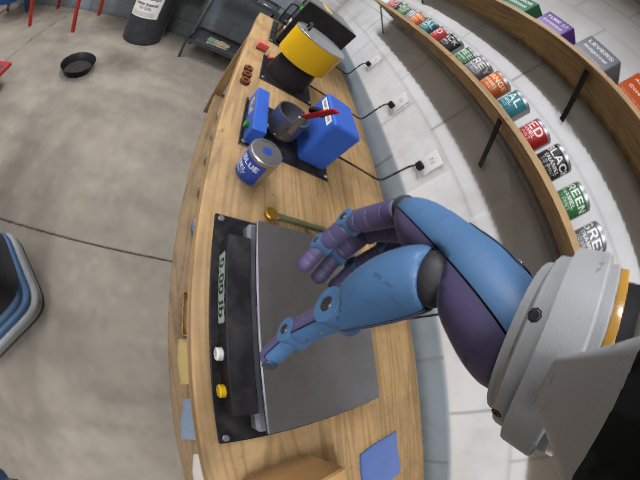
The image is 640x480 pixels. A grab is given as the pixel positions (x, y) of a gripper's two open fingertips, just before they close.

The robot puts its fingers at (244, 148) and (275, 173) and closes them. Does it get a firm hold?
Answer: Yes

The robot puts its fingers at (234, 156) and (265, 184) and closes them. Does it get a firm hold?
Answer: No

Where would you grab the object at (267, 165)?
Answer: [[244, 147], [275, 173]]

